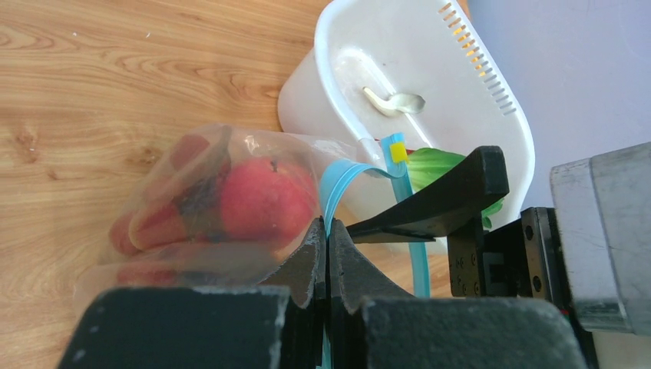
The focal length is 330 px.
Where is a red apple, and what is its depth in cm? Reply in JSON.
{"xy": [267, 196], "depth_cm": 24.1}
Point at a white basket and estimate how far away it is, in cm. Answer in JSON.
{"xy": [398, 45], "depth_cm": 49.7}
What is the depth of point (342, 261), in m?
0.097
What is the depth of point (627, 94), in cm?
59.7
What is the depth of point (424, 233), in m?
0.197
